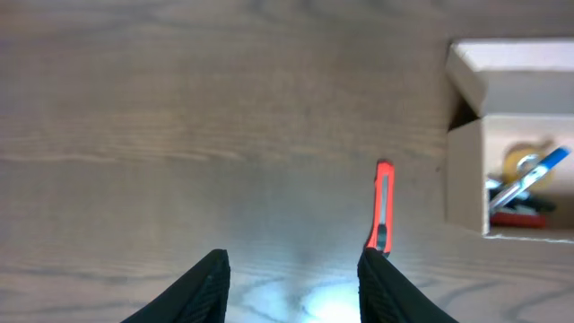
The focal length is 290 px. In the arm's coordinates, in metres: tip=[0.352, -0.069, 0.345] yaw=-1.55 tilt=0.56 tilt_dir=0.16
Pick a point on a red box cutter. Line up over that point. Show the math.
Red box cutter: at (379, 241)
Going straight down, the gripper lands at: (307, 206)
Gap right in the picture ≈ 0.105 m
Gap up in the picture ≈ -0.050 m
Picture right, in the arm's axes = (cos(yaw), sin(yaw)) = (cos(-1.55), sin(-1.55)) = (0.021, -1.000)
Picture up, in the arm's axes = (-sin(yaw), cos(yaw)) = (1.000, 0.021)
Move = gap right * picture right + gap up * picture up = 0.105 * (0.021, -1.000) + (-0.050) * (1.000, 0.021) = (-0.048, -0.106) m
Target = tip + move = (0.352, -0.069) + (-0.048, -0.106) = (0.304, -0.175) m
Length of the move = sqrt((-0.048)^2 + (-0.106)^2) = 0.116 m
Lined up before the move (within 0.02 m)? 0.116 >= 0.02, so no
